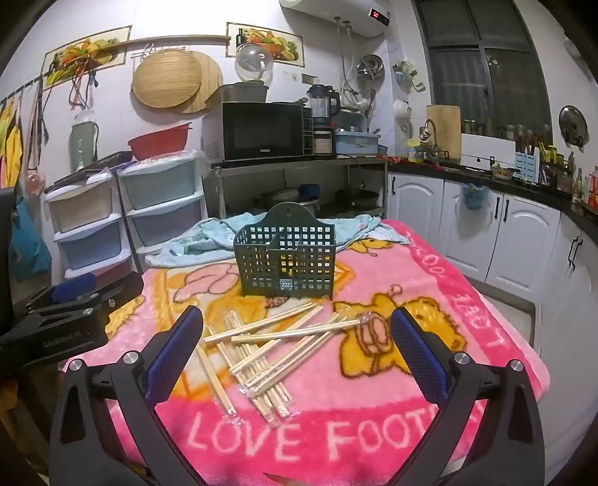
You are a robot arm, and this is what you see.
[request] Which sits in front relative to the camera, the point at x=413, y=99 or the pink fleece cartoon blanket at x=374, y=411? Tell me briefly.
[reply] The pink fleece cartoon blanket at x=374, y=411.
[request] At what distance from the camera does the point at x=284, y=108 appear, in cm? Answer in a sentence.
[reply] It's roughly 91.0 cm from the lens.
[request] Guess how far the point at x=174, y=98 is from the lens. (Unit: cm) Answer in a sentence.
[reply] The camera is 86.5 cm from the point at x=174, y=98.
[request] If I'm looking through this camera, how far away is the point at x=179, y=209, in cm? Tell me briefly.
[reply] 83.4 cm from the camera.
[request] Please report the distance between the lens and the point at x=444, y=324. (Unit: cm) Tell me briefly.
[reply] Roughly 30.9 cm from the viewpoint.
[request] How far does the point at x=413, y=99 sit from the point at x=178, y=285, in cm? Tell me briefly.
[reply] Around 221.8 cm.
